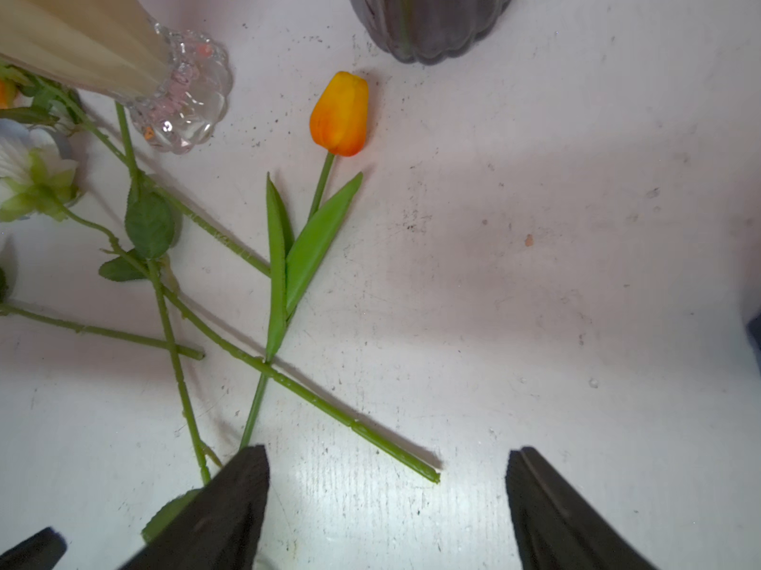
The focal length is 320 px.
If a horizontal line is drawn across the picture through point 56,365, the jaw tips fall below it.
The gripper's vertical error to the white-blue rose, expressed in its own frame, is 0.053 m up.
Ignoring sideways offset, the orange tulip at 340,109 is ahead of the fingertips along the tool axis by 0.151 m.
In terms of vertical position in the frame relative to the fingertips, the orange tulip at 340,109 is further up.
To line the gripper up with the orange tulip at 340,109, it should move 0.033 m left and 0.090 m up.
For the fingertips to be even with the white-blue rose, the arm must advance 0.194 m.
